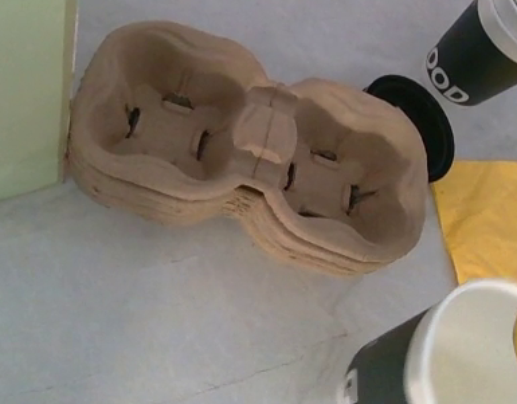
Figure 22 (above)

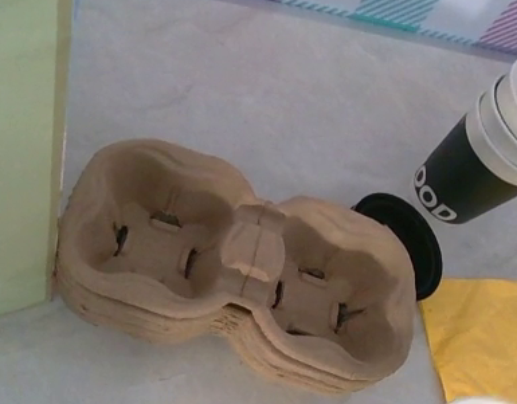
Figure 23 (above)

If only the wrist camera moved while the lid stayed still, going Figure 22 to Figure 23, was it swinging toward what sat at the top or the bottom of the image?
The top.
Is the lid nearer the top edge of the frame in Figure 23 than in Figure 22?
No.
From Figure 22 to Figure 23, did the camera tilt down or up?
Up.
